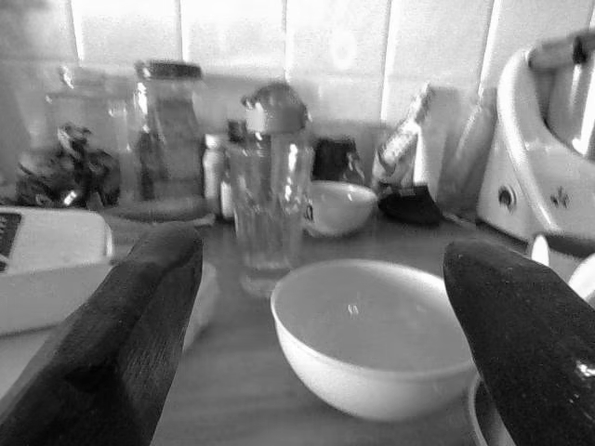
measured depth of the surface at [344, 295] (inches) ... 11.9
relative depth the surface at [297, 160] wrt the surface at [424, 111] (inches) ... -12.9
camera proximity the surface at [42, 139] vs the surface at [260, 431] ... surface at [260, 431]
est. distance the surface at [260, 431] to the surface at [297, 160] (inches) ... 8.9
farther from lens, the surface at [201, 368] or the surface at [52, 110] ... surface at [52, 110]
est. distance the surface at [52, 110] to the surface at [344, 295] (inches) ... 23.1
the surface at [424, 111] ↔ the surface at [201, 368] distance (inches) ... 23.2
